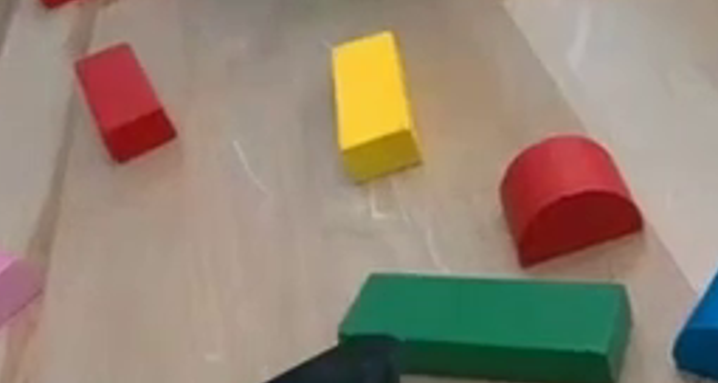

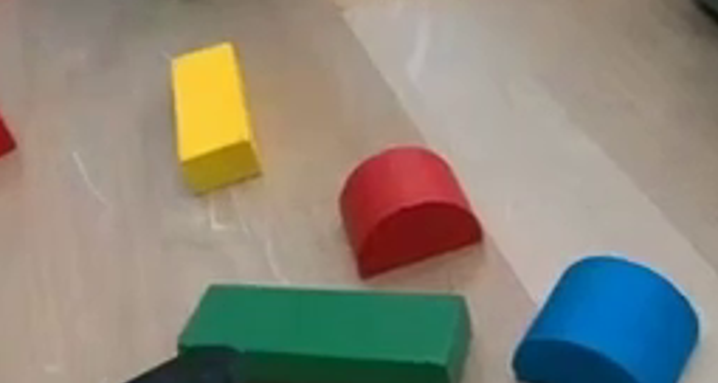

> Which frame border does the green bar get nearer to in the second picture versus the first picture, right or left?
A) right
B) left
B
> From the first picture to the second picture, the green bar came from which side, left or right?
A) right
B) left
A
